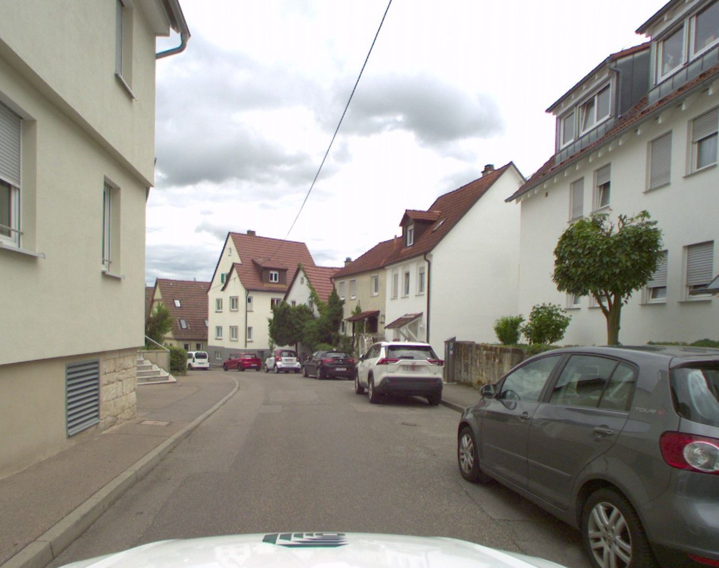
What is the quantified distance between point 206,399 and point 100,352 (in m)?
5.72

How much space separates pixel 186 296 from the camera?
58.5 meters

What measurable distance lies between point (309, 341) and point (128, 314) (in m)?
26.8

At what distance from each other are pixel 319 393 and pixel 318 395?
49 centimetres

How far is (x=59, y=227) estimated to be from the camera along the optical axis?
5.87 metres

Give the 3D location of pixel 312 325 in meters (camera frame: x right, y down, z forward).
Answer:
(-3.48, 2.92, 35.11)

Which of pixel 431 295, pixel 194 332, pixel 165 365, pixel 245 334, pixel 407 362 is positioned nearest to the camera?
pixel 407 362

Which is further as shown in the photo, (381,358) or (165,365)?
(165,365)

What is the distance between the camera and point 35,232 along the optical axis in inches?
209

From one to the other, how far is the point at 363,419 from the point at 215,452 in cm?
387

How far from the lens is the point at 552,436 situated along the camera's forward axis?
13.5ft

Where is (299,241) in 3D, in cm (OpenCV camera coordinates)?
(-718, -465, 5733)

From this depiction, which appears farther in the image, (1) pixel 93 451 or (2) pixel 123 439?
(2) pixel 123 439

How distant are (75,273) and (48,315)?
0.91 meters

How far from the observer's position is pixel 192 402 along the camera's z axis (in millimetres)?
11945

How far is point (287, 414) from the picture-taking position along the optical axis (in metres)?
10.7

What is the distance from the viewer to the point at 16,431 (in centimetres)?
481

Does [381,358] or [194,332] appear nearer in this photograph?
[381,358]

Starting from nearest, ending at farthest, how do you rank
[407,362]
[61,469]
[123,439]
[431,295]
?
[61,469] < [123,439] < [407,362] < [431,295]

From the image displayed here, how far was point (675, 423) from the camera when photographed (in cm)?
310

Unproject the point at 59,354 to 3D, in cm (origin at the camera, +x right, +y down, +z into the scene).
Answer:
(-368, 84, 573)

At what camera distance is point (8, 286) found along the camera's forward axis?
471 cm

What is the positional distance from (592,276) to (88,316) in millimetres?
9716
